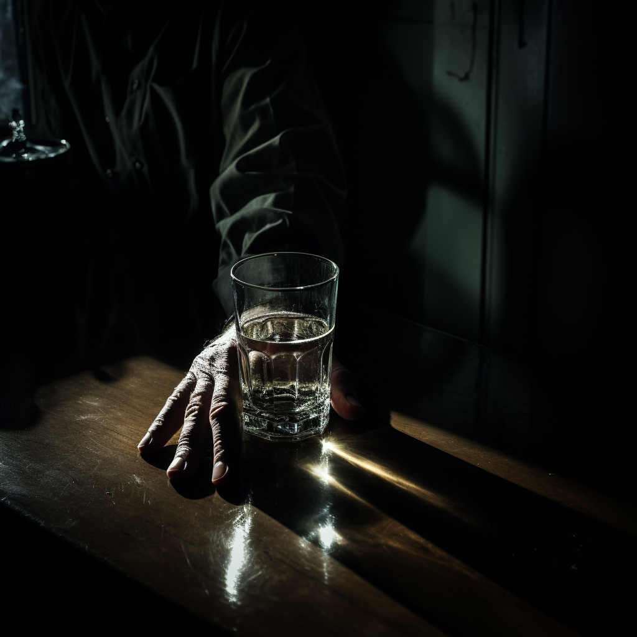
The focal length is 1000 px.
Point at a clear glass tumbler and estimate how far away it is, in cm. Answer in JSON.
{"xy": [285, 343], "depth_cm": 73.3}
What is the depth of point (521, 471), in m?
0.696
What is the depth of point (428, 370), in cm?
84.2
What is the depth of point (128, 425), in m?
0.752
